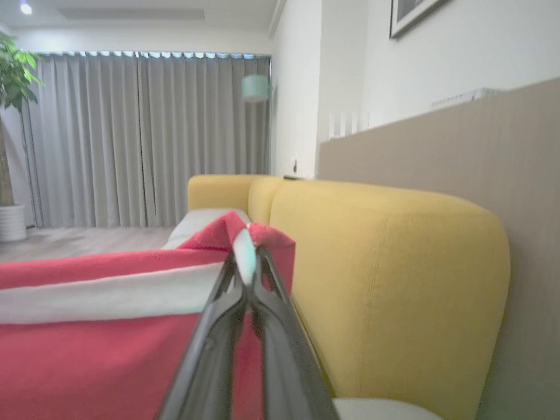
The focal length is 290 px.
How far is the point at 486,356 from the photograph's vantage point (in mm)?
573

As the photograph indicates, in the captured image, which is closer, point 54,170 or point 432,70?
point 432,70

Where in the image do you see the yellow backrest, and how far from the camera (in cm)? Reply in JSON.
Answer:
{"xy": [386, 280], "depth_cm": 52.7}

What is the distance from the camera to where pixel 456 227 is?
54.2cm

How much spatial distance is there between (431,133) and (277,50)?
268.3cm

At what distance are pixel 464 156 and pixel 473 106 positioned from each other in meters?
0.110

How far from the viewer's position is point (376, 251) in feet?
1.772

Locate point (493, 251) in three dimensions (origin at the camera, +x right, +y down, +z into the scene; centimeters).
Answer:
(38.1, 7.5, 54.9)

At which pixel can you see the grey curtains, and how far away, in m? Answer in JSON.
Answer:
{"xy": [146, 140], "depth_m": 3.296}

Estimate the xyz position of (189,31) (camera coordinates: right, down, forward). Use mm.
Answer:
(-1006, -1992, 3241)

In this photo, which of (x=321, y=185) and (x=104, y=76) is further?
(x=104, y=76)

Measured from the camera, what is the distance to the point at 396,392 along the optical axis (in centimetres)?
54.9

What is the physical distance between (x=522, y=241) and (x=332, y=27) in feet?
5.189

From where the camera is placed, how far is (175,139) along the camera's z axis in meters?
3.358

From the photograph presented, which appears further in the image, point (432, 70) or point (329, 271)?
point (432, 70)

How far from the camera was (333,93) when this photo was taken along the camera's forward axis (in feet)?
5.778

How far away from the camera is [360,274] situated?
21.83 inches

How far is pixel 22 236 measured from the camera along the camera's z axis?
100.11 inches

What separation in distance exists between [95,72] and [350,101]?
9.708ft
